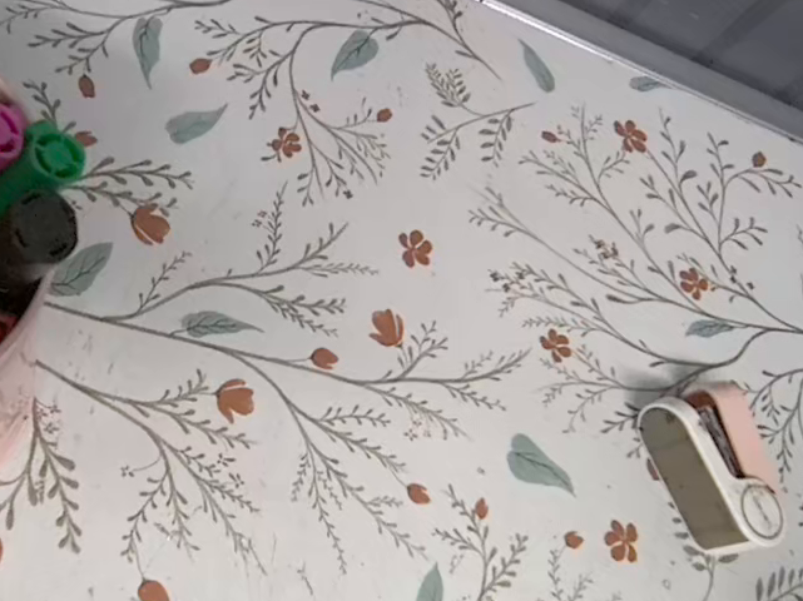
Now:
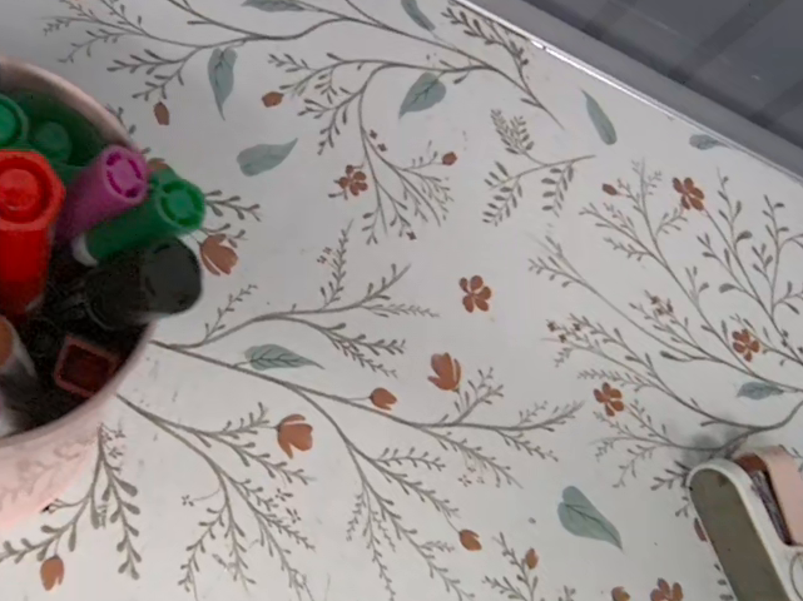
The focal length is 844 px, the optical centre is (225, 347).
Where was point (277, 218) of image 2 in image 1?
[209, 185]
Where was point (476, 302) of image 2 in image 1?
[416, 256]
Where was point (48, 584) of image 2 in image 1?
out of view
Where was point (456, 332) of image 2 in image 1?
[397, 288]
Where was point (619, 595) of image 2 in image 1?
[572, 539]
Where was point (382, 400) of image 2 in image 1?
[324, 359]
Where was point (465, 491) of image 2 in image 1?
[411, 445]
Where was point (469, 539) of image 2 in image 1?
[417, 492]
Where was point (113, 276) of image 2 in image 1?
out of view
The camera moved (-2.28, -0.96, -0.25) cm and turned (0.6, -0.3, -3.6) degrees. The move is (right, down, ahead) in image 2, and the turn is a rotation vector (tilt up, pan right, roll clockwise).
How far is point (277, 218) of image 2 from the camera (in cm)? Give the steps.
In image 1: (209, 185)
Lens distortion: small, but non-square pixels can throw off triangulation
Depth ≈ 35.5 cm
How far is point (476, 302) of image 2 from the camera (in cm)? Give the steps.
In image 1: (416, 256)
Lens distortion: small
Corrected for the turn = (416, 256) rotated by (-0.6, 0.3, 3.6) degrees = (426, 277)
Shift in x = 426 - 476 = -50 px
Pixels from centre = 426 - 225 = 201 px
Depth = (focal length · move right - pixels from centre · move ahead) / shift = (844 · (-2.28) - 201 · (-0.25)) / (-50) = (-1924.32 - (-50.25)) / (-50) = -1874.07 / (-50) = 37.5 cm
